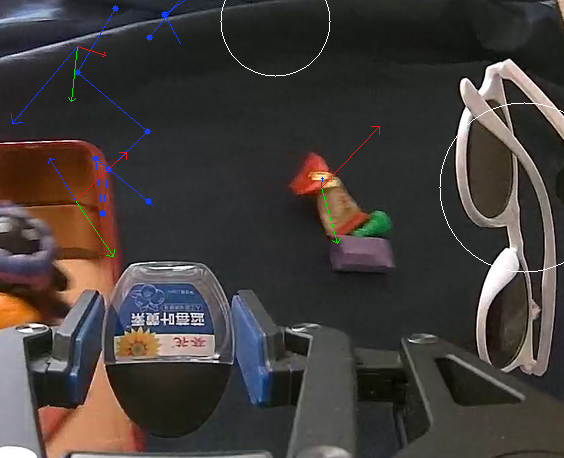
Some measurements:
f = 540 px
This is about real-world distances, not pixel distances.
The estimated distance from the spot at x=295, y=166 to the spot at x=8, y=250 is 21.2 cm.
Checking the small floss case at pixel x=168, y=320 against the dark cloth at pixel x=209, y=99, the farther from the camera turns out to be the dark cloth.
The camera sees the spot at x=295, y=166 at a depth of 37.5 cm.
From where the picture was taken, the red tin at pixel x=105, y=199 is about 23.9 cm away.
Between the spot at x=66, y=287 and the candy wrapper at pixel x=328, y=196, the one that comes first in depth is the spot at x=66, y=287.
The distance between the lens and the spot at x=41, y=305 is 23.8 cm.
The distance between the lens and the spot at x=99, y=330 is 12.7 cm.
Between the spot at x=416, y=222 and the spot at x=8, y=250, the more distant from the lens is the spot at x=416, y=222.
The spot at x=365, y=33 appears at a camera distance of 45.2 cm.
